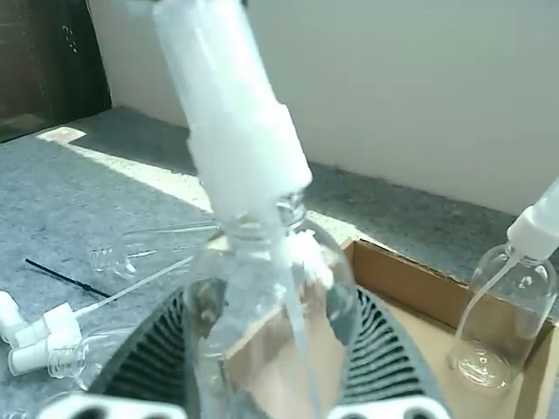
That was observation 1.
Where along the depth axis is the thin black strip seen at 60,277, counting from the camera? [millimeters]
338 mm

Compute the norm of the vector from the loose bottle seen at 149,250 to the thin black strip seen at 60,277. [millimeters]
75 mm

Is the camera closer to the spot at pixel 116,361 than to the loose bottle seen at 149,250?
yep

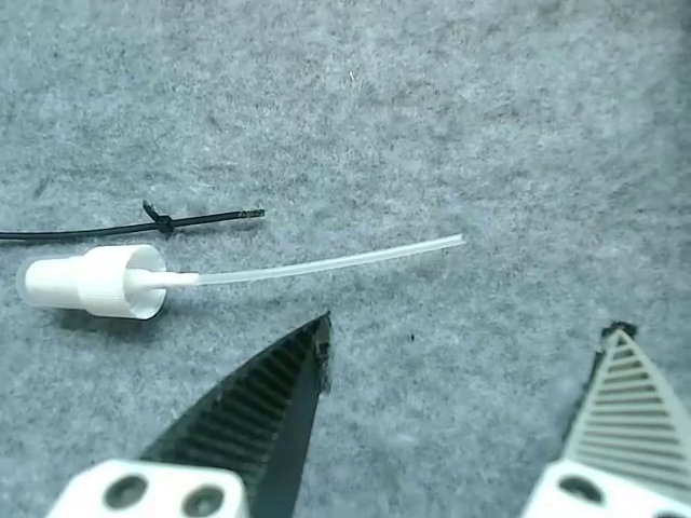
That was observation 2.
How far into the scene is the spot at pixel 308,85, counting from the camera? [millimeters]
167 mm

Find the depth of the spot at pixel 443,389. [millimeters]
143 mm

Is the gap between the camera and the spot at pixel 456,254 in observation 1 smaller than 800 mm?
yep

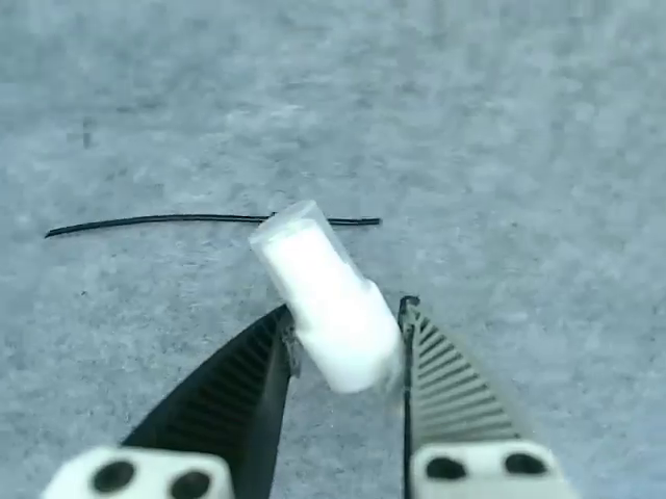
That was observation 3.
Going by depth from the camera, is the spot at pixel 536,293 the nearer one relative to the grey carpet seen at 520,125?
nope

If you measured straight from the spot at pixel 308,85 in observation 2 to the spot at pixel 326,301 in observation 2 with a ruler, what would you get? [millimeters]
75 mm

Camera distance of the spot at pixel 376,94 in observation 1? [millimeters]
443 mm

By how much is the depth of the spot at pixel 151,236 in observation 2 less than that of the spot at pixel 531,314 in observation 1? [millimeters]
56 mm

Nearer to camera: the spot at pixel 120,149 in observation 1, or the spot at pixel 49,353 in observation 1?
the spot at pixel 49,353 in observation 1

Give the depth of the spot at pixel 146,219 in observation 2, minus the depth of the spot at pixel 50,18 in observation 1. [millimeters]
-412 mm

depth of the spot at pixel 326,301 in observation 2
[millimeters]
152 mm

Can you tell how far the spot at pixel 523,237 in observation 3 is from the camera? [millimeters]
160 mm

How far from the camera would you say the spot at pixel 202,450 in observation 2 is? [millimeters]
82 mm

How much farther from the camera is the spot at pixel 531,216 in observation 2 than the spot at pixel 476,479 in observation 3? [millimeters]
77 mm

